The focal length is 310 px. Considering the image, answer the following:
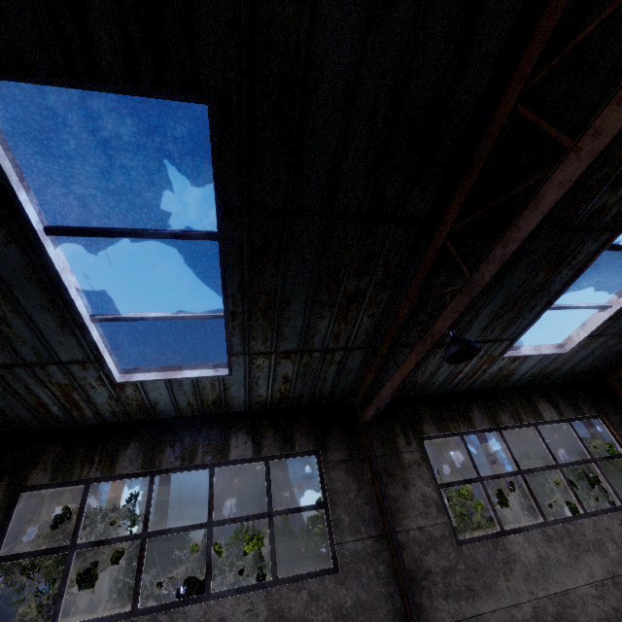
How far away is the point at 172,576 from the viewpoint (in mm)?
21266

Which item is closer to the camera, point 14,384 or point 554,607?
point 14,384

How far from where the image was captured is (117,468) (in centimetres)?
595

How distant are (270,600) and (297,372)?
3.74 meters

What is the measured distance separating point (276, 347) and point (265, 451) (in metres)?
2.55

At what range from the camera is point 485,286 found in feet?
11.3

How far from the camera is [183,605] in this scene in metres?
4.99

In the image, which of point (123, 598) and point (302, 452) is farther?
point (123, 598)

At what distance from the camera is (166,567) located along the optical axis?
2289cm

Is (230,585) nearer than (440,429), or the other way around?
(440,429)

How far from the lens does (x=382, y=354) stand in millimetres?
6027

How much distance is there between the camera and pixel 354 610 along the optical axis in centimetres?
524

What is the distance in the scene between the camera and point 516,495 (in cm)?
3350

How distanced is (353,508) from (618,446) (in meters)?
7.45

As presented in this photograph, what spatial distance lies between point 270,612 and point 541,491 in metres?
43.2

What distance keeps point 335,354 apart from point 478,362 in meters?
3.71

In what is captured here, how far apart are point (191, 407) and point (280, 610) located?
3795 mm

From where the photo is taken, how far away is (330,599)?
5.29m

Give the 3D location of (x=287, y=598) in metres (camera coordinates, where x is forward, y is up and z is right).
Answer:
(5.20, -4.80, -0.40)

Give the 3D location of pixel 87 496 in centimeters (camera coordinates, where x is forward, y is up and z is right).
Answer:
(567, -337, -406)

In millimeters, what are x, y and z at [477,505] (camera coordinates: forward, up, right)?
(37344, -23398, 20014)

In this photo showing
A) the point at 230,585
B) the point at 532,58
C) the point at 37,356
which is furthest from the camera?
the point at 230,585

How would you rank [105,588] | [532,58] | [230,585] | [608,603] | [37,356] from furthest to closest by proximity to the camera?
[230,585]
[105,588]
[608,603]
[37,356]
[532,58]
